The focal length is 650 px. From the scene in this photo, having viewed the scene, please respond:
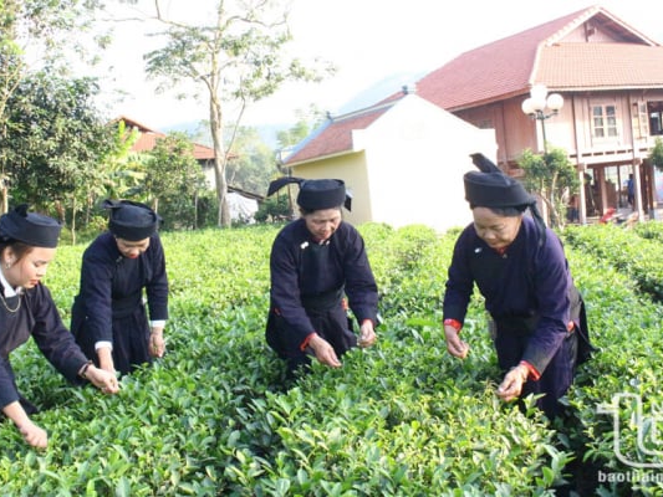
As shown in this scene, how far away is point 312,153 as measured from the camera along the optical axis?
64.7 feet

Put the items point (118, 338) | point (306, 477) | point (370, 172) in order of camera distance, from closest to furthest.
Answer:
point (306, 477)
point (118, 338)
point (370, 172)

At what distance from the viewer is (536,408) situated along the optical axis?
299 cm

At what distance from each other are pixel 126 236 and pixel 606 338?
2.77 m

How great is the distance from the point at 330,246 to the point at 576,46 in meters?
23.5

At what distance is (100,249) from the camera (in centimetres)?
383

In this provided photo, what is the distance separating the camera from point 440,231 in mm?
18946

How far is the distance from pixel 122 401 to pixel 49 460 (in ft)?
2.11

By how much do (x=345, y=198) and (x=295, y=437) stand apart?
1.55 meters

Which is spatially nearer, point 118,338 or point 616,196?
point 118,338

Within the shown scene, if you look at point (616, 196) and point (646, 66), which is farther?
point (616, 196)

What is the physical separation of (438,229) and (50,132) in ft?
36.8

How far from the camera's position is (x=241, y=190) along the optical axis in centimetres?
2953

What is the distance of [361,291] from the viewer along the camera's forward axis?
154 inches

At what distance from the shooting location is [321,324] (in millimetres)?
4048

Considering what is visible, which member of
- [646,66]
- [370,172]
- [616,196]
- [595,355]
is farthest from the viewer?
[616,196]

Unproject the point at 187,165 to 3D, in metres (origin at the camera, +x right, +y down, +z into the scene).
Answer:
(-5.02, -2.87, 22.22)

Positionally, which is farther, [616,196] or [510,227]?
[616,196]

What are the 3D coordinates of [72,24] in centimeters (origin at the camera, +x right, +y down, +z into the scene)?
(-650, -564, 1592)

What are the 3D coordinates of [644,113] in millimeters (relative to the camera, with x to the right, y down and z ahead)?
(11260, -4858, 23774)

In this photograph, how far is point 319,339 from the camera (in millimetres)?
3420

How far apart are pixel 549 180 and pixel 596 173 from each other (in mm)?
11982

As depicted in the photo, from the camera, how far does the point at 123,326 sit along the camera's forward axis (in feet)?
13.5
